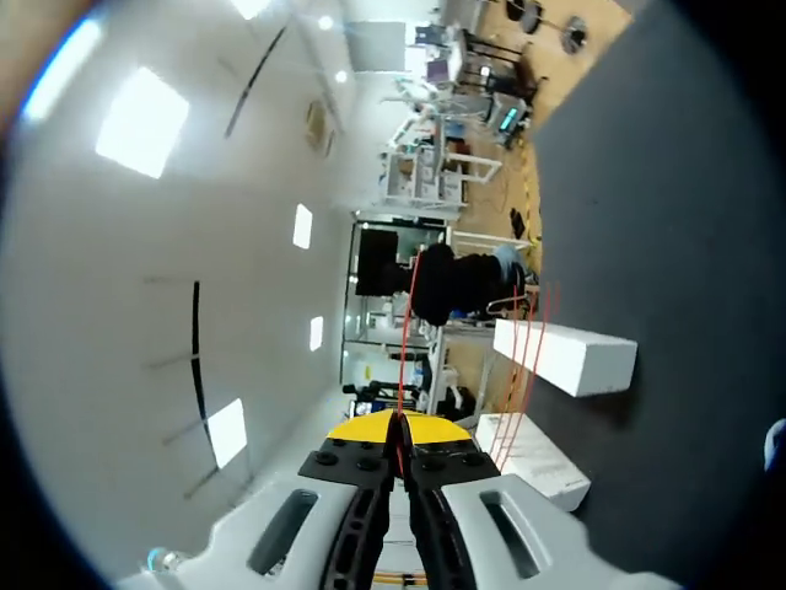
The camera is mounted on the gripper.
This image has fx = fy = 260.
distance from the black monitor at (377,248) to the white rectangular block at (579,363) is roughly 214.0 cm
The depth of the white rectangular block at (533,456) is 33.4 cm.
